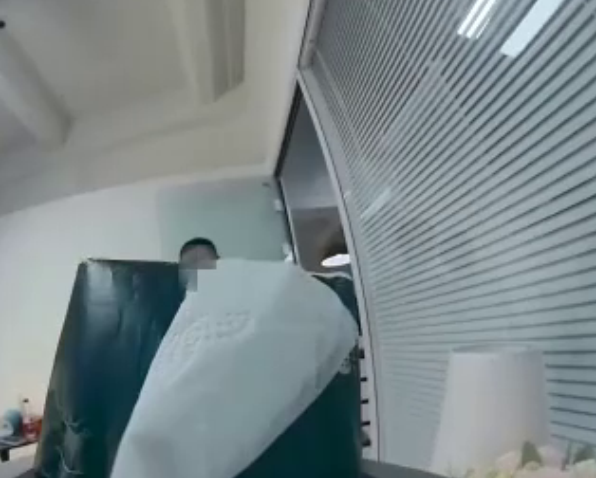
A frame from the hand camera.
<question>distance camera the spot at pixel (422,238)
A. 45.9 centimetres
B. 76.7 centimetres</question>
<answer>B</answer>
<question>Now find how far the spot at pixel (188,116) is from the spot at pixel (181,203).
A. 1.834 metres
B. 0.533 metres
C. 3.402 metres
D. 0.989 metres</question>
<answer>D</answer>
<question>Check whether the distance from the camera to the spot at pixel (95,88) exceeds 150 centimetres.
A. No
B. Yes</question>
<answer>B</answer>
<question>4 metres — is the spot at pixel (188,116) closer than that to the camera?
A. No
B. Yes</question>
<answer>B</answer>
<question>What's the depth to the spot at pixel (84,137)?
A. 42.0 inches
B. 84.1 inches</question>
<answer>B</answer>
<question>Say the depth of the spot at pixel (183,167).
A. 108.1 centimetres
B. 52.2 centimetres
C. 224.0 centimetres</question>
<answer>C</answer>
